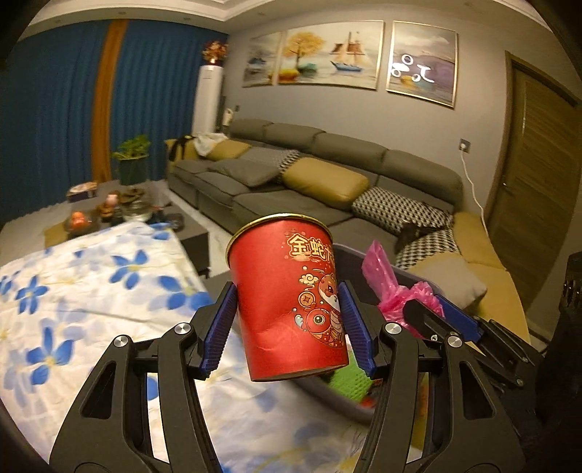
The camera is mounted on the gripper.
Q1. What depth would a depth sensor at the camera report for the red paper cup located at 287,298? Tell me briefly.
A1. It's about 9.5 cm away.

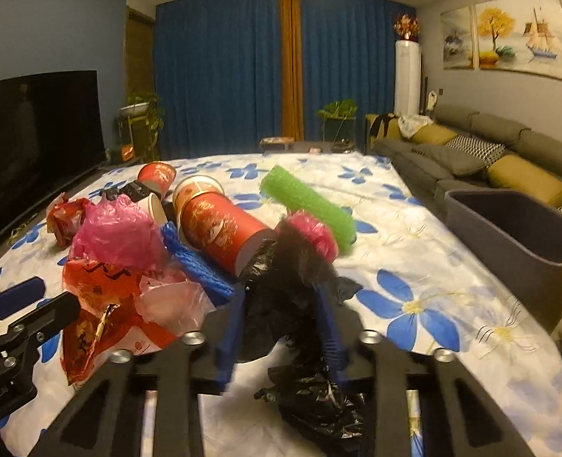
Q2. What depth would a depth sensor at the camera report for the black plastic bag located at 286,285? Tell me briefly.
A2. It's about 11.0 cm away.

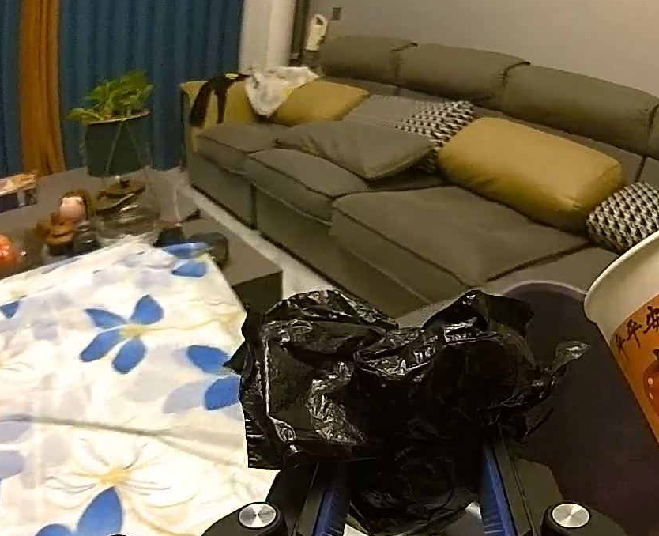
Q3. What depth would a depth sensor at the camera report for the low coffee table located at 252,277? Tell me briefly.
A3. It's about 100.0 cm away.

